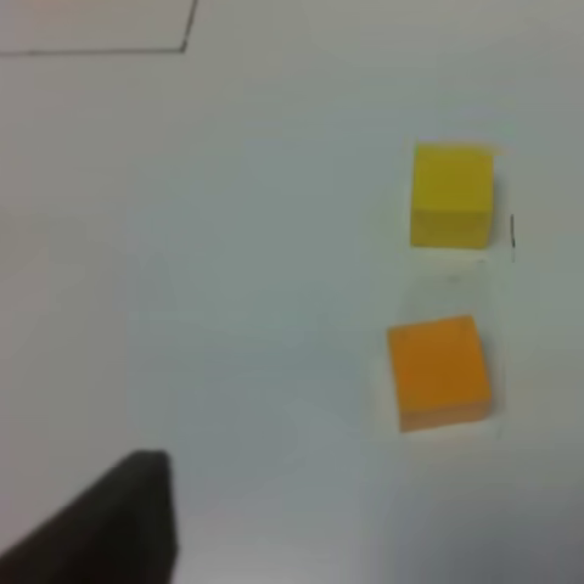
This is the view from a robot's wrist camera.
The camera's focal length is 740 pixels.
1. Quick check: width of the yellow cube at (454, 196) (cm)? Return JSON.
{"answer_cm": 4.0}
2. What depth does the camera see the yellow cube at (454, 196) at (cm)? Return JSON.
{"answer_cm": 36.5}
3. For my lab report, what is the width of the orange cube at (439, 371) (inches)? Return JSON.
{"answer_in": 1.6}
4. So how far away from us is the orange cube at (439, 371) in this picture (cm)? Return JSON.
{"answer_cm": 32.5}
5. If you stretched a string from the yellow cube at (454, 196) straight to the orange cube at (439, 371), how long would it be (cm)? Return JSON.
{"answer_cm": 9.2}
